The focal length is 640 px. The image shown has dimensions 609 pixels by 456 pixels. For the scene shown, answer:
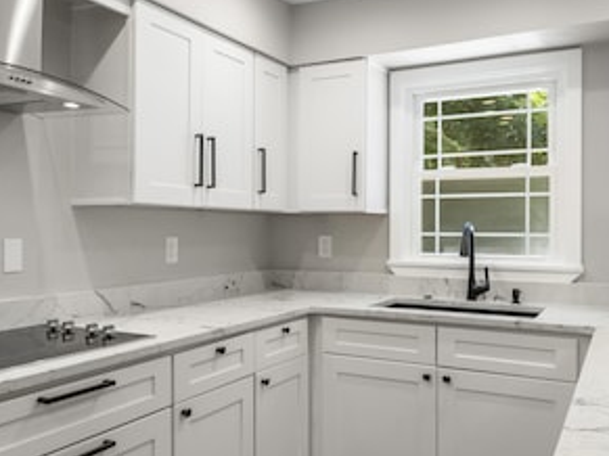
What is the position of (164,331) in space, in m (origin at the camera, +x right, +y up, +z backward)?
(-0.47, -0.36, -2.17)

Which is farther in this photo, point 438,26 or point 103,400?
point 438,26

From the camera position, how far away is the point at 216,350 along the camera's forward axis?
2.23m

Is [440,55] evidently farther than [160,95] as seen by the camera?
Yes

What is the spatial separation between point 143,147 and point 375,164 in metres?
1.31

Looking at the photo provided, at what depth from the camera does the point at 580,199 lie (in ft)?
9.76

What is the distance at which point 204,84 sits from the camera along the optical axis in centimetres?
280

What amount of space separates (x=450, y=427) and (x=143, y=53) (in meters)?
1.90

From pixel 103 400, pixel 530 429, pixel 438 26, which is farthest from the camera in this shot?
pixel 438 26

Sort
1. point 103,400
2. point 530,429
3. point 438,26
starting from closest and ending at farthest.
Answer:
point 103,400 → point 530,429 → point 438,26

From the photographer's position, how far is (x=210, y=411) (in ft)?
7.18

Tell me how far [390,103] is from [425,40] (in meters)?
0.45

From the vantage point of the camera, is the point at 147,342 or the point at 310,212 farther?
the point at 310,212

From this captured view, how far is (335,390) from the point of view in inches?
111

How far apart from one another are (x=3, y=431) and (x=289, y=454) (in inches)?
57.8

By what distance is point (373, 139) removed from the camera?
10.8 ft

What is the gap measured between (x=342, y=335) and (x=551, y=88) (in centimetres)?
158

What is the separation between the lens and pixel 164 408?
1979 mm

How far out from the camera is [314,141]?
335cm

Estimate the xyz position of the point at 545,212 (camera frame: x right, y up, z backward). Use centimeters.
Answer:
(119, 7, -314)

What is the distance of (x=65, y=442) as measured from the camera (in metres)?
1.64

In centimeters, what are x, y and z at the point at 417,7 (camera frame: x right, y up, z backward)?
(54, 103, -316)

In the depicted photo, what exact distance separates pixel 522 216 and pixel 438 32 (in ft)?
3.20
